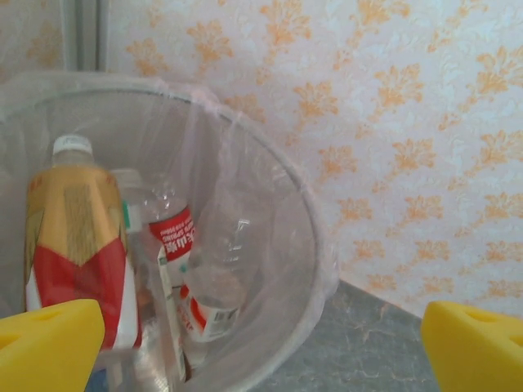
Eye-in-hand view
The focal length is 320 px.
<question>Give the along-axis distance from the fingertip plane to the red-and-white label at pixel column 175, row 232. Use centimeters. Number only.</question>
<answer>23.0</answer>
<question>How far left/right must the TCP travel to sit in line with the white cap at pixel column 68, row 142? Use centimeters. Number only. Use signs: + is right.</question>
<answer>-16.4</answer>
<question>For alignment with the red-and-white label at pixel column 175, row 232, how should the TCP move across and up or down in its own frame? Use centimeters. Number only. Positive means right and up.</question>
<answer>(-9.5, -11.7)</answer>
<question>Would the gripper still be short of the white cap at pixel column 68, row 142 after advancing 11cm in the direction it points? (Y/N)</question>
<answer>Y</answer>
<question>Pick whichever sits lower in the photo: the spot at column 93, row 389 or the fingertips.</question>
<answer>the spot at column 93, row 389</answer>
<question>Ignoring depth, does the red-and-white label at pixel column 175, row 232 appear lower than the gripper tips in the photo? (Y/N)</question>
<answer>N</answer>
